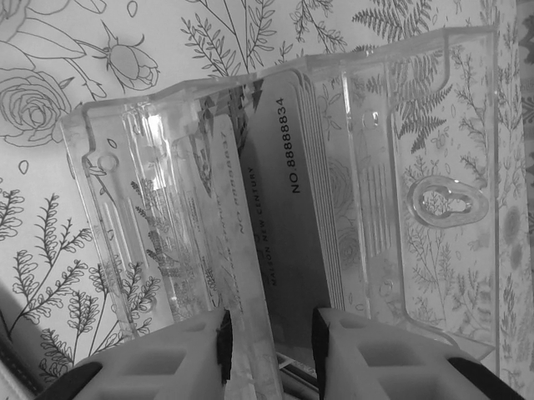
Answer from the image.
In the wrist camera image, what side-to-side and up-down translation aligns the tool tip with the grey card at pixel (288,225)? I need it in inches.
0.2 in to the right; 1.1 in up

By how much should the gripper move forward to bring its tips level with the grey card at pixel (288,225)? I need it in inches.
0.4 in

